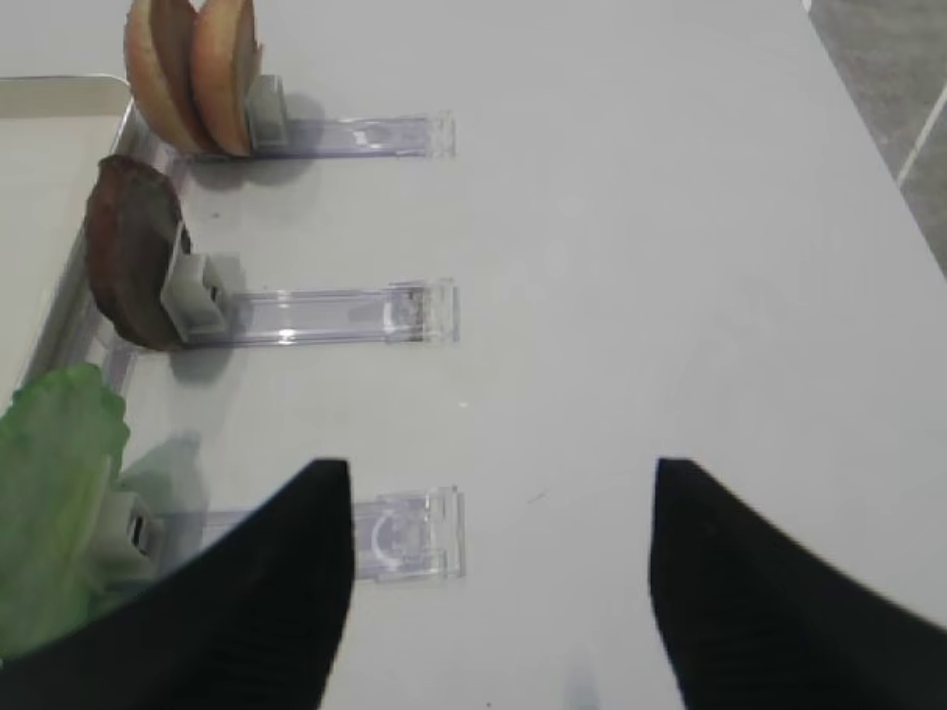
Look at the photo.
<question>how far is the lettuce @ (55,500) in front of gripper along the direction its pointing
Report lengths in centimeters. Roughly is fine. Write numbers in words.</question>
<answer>twelve centimetres</answer>
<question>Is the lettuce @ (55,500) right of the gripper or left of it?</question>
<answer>left</answer>
